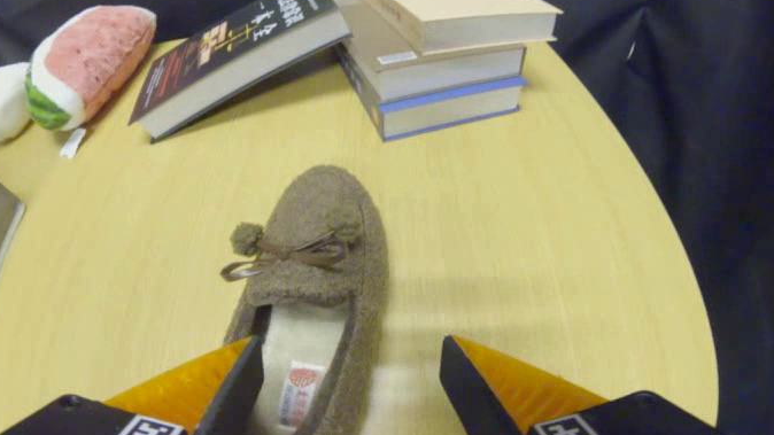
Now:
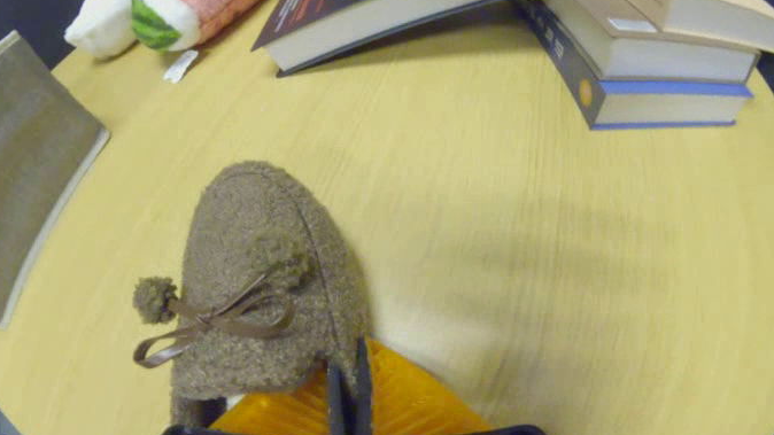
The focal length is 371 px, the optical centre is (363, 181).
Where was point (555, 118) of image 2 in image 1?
[356, 140]
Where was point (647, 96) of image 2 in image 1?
[424, 107]
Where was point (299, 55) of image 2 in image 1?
[165, 124]
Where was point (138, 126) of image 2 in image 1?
[47, 197]
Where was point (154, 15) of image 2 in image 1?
[47, 100]
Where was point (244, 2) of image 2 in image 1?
[117, 81]
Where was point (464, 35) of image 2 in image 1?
[292, 85]
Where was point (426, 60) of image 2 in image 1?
[259, 114]
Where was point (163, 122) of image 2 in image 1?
[68, 191]
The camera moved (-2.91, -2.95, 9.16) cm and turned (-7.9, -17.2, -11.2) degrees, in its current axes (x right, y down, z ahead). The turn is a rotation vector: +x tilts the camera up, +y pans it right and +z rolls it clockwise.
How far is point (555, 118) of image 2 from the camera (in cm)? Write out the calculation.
In image 1: (356, 140)
Lens distortion: too large to triangulate
Depth by eye ≈ 24.1 cm
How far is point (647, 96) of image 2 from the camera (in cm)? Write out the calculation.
In image 1: (424, 107)
Lens distortion: too large to triangulate
Depth by eye ≈ 19.7 cm
